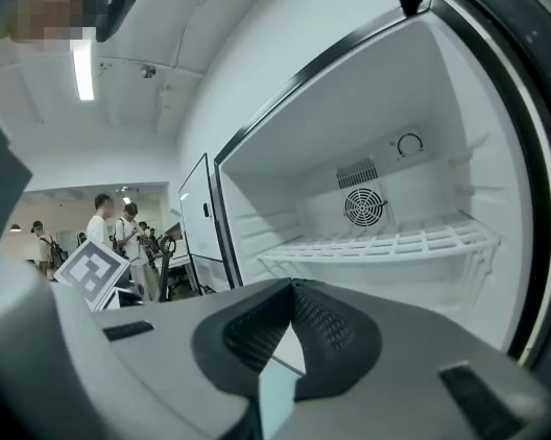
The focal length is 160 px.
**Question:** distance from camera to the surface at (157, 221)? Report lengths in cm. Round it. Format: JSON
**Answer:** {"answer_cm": 362}

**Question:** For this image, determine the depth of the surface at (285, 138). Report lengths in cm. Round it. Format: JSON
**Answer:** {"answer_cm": 22}

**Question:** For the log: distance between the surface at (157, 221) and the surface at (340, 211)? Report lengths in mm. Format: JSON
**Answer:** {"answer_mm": 4583}

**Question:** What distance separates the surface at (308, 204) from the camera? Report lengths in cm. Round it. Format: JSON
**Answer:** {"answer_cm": 40}

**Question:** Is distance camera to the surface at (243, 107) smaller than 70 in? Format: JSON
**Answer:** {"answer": true}

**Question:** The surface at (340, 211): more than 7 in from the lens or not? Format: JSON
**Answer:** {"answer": true}

